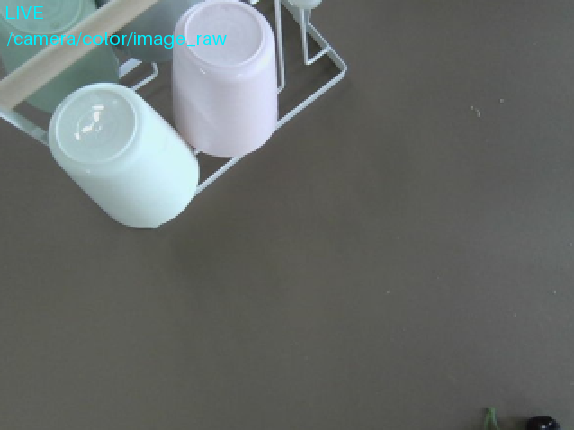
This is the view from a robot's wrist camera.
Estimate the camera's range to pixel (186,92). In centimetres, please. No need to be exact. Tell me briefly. Somewhere near 27 cm.
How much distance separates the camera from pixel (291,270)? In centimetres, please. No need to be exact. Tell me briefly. That's 40 cm.
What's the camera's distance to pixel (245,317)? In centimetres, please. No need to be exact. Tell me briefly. The camera is 39 cm from pixel (245,317).
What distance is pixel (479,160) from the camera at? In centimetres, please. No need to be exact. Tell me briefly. I'd estimate 42 cm.
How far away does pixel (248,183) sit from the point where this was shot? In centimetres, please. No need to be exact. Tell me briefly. Roughly 41 cm.
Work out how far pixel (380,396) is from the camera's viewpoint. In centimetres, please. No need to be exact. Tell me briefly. Close to 39 cm.
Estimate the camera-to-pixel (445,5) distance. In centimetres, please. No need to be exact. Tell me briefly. It's 43 cm away.
